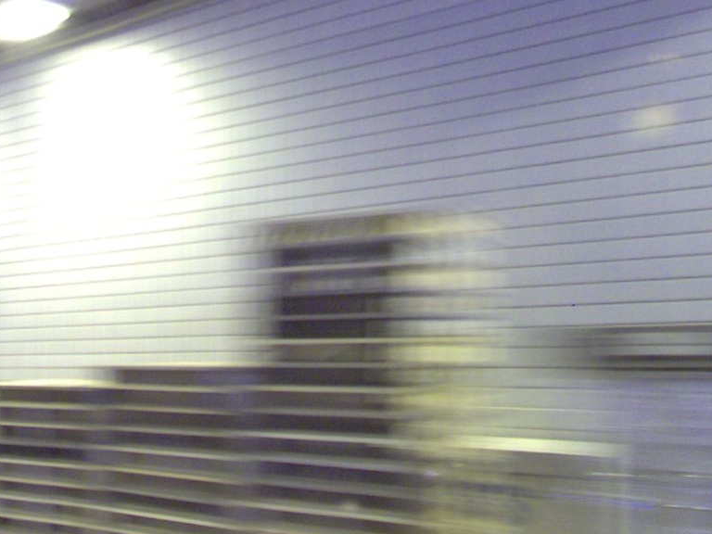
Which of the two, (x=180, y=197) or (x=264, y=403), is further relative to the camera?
(x=180, y=197)

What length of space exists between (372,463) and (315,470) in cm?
62

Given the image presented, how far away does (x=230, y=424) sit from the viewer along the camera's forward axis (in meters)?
5.31

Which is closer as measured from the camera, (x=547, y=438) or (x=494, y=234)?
(x=547, y=438)

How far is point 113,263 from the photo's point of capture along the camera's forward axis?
7.86 meters

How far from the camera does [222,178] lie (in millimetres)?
7434

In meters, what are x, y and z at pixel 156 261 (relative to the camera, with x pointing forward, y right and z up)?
(7.66, -1.67, 0.05)

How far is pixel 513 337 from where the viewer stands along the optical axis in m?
5.28

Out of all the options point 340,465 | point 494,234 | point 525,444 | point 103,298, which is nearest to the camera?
point 340,465

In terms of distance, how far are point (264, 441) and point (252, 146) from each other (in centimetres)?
322

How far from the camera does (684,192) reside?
5954 mm

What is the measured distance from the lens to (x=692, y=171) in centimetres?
593

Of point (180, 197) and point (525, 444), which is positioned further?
point (180, 197)

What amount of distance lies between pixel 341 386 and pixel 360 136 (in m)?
2.83

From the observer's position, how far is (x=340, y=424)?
5.15 m

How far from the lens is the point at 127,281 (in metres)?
7.81

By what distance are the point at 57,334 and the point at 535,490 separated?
4654mm

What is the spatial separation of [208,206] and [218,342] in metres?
1.07

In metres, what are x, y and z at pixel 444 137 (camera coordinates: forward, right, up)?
(6.63, 0.56, 0.84)

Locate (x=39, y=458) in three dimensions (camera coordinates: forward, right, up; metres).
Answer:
(5.57, -1.99, -1.18)

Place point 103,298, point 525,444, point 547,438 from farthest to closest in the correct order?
point 103,298
point 547,438
point 525,444

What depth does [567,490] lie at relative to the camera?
17.2ft

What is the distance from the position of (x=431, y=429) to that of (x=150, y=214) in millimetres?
3757
